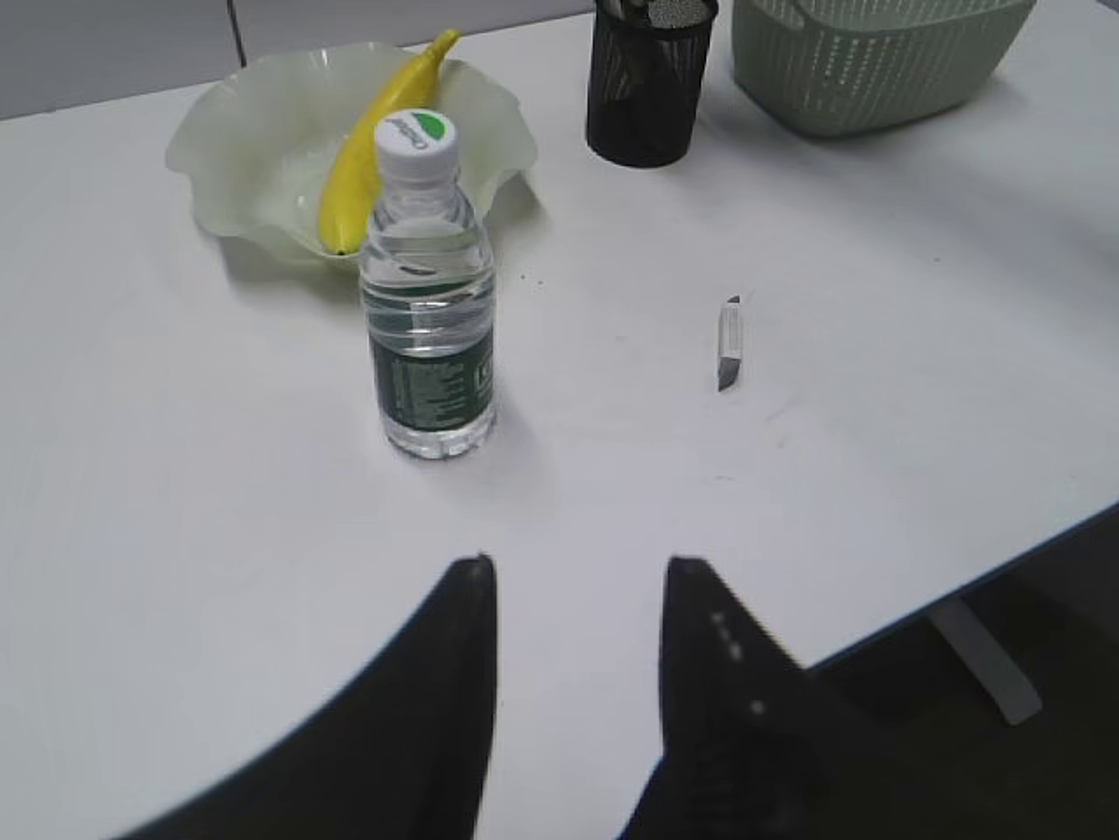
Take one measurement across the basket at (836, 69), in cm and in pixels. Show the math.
True span ~ 18.7 cm
Edge pixels: (735, 68), (993, 68)
Span in pixels = 993 - 735 = 258 px
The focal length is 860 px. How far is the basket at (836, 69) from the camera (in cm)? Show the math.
Distance from the camera = focal length * true span / span in pixels = 860 * 18.7 / 258 = 62.3 cm
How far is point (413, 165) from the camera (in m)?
0.320
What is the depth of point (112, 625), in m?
0.369
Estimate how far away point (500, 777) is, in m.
0.337
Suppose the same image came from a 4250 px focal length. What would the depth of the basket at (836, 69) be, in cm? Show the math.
Distance from the camera = focal length * true span / span in pixels = 4250 * 18.7 / 258 = 308.0 cm
